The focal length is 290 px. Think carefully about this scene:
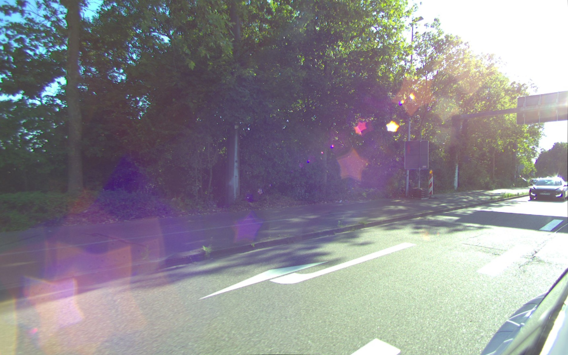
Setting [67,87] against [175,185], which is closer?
[67,87]

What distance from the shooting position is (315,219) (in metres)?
8.76

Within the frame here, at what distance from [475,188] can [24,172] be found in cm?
3067

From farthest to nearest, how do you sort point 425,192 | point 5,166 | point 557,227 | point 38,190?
1. point 425,192
2. point 557,227
3. point 5,166
4. point 38,190

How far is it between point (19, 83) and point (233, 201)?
685 centimetres

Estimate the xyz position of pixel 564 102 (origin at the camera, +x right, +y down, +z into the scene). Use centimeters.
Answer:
(1899, -461, 1966)

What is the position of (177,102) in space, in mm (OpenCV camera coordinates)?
(-2839, -1907, 8153)

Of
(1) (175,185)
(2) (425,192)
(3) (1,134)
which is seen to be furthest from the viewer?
(2) (425,192)

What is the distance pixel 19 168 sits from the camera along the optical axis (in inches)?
310

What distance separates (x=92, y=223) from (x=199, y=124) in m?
4.06

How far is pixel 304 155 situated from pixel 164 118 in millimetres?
7376

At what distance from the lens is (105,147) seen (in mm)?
8198

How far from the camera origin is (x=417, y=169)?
811 inches

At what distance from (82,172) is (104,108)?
1975mm

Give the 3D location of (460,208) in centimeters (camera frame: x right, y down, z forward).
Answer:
(806, 149, 1313)

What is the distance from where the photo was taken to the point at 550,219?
9.97 m

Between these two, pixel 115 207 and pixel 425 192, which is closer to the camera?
pixel 115 207

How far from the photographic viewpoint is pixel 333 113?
11344 millimetres

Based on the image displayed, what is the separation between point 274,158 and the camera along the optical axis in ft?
37.7

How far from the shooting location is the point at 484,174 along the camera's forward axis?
29.5 meters

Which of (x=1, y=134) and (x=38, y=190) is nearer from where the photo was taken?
(x=1, y=134)

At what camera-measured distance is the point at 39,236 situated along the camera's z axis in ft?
18.9

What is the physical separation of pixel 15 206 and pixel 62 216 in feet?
3.34
